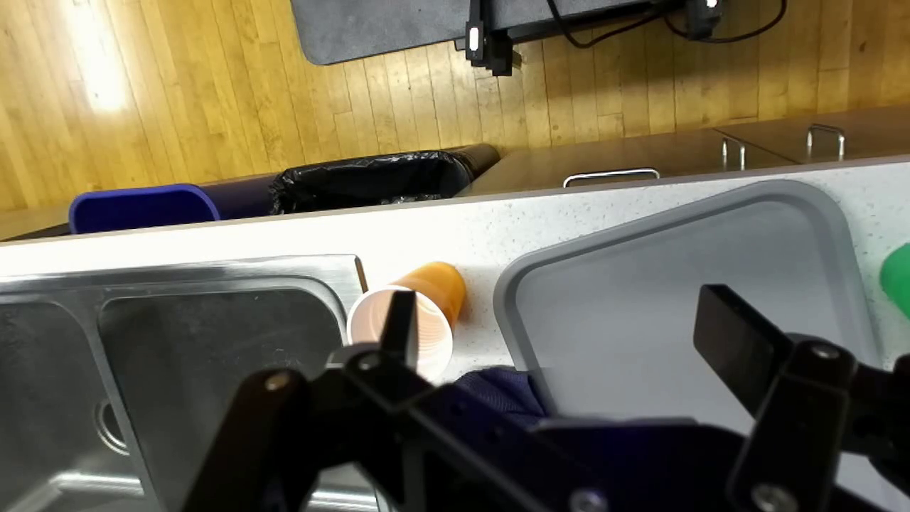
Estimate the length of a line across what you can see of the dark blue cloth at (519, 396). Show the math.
Physical span ≈ 7.9 cm
Edges: (478, 370), (545, 413)
Apparent span = √((545 − 478)² + (413 − 370)²) = 80 px
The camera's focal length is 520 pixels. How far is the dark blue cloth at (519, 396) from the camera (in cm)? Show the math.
Distance = focal length × physical span / apparent span = 520 × 7.9 / 80 = 51.4 cm
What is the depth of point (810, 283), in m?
0.447
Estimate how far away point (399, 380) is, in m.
0.106
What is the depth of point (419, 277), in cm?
47.6
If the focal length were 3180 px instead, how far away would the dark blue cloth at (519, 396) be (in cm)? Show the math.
Distance = focal length × physical span / apparent span = 3180 × 7.9 / 80 = 314.0 cm
